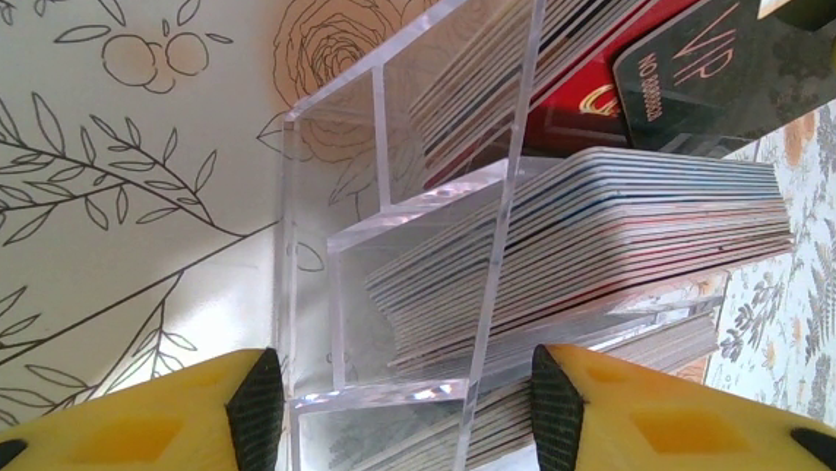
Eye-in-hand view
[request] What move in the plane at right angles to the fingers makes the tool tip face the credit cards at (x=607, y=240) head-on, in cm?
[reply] right 2.8; up 2.8
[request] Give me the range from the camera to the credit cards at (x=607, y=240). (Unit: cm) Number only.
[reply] 8.0
